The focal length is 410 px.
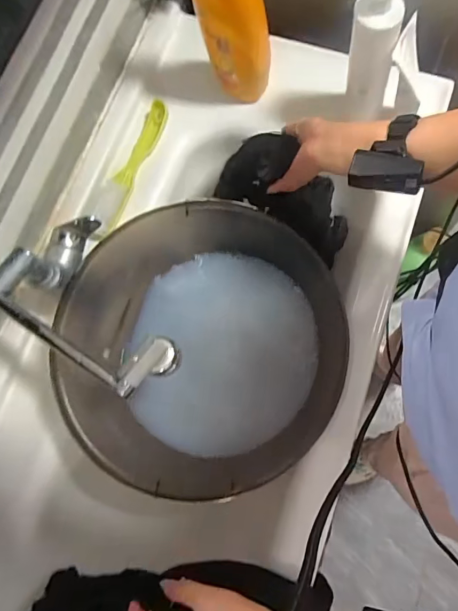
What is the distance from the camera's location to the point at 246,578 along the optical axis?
1.651ft

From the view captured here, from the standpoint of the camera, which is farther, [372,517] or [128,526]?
[372,517]

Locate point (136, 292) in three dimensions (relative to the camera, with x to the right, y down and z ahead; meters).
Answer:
(-0.133, -0.016, 0.668)

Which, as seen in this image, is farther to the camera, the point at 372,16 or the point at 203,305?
the point at 203,305

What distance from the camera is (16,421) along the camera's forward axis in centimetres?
63.2

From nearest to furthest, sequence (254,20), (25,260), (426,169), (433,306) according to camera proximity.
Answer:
(426,169) → (433,306) → (25,260) → (254,20)

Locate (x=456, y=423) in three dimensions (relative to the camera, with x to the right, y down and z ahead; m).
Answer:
(0.172, 0.090, 0.283)

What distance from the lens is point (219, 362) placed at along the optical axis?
59.7 cm

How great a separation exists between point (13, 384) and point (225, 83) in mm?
539

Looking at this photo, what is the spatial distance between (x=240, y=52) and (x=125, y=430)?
1.775 feet

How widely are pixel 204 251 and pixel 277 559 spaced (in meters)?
0.445

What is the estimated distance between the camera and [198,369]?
59.6 cm

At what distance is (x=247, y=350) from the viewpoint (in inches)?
23.61

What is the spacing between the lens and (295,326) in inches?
23.92

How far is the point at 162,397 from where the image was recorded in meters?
0.594

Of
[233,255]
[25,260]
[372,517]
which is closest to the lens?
[25,260]

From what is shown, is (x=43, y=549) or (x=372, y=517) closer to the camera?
(x=43, y=549)

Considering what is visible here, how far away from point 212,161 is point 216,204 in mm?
191

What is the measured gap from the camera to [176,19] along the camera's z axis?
71.7 centimetres

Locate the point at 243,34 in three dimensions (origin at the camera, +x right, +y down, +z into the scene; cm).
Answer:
(2.5, -35.7, 56.2)

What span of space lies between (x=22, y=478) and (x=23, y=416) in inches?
3.30

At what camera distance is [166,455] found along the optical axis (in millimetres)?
583

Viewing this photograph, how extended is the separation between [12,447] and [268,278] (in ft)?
1.414
